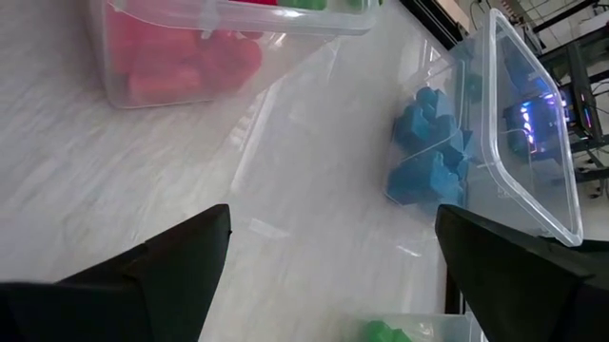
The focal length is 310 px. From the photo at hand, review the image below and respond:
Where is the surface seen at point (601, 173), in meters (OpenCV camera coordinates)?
(2.914, 0.003, 2.959)

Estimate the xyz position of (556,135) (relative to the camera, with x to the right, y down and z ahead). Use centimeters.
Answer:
(34.3, -5.1, 41.0)

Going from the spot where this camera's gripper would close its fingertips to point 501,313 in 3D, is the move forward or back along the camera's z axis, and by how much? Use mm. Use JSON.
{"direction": "back", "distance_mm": 32}

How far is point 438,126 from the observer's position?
389mm

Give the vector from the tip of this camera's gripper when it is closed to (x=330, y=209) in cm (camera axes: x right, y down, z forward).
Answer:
(2.3, 2.2, 23.3)

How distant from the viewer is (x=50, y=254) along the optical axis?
201mm

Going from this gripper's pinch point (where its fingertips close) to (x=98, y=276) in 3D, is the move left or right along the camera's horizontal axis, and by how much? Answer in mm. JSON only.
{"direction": "left", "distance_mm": 50}

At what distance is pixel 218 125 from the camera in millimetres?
292

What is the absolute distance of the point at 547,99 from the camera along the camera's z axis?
43.9cm

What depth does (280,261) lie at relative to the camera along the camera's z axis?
292 millimetres

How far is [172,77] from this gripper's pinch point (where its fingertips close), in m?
0.181

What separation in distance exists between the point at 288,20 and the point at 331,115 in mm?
216

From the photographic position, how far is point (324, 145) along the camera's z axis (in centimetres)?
36.1

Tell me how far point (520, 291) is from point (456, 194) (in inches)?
12.55

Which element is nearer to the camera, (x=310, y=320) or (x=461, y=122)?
(x=310, y=320)

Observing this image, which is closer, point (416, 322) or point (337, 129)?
point (416, 322)

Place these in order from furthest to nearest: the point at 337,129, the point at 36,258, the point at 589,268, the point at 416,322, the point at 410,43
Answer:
the point at 410,43
the point at 337,129
the point at 416,322
the point at 36,258
the point at 589,268

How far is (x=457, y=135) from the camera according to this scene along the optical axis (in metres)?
0.340

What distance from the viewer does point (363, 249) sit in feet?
1.161

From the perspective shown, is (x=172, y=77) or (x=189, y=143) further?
(x=189, y=143)

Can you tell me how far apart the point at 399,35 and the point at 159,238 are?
1.811 ft

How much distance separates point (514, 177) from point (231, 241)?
39.5 centimetres

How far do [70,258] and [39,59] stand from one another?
0.148 metres

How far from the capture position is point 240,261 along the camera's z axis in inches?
10.66

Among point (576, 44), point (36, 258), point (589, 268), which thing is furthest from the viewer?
point (576, 44)

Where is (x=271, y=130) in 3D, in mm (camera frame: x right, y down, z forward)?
(-30, -45, 325)

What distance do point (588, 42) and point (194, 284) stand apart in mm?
3992
